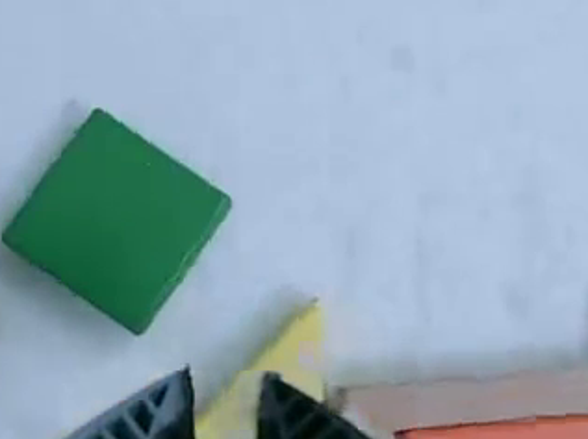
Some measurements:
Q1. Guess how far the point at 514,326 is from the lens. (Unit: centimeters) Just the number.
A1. 18

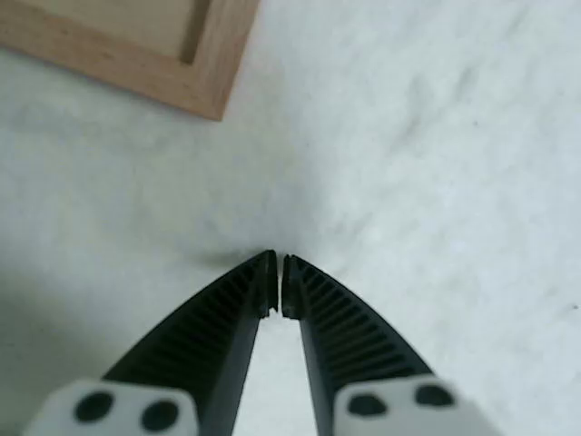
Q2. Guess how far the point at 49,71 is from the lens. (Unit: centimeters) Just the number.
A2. 10

